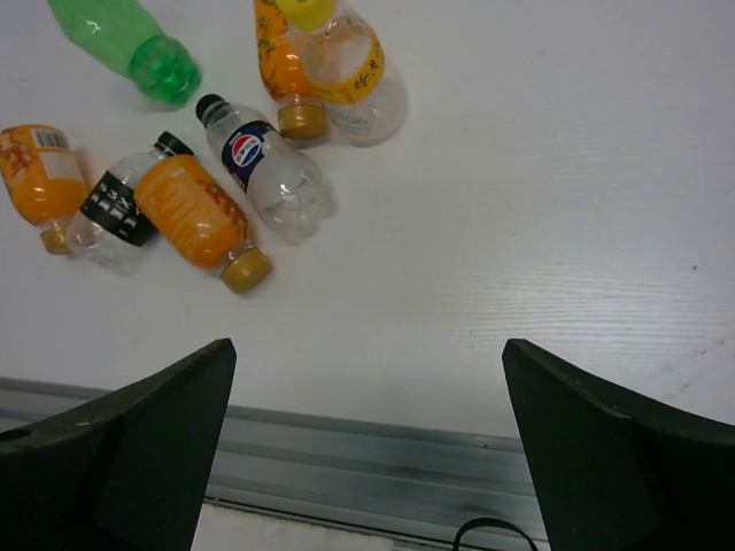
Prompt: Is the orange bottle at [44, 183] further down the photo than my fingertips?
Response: No.

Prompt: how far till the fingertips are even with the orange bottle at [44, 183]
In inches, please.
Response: Approx. 10.5 in.

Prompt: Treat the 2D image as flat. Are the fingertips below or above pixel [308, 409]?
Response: Above.

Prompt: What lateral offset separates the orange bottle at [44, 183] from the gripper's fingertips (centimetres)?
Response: Left by 30.5 cm.

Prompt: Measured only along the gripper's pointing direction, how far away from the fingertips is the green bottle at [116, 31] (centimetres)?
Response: Approx. 31.7 cm.

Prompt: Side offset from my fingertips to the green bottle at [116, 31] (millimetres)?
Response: Left by 207 mm.

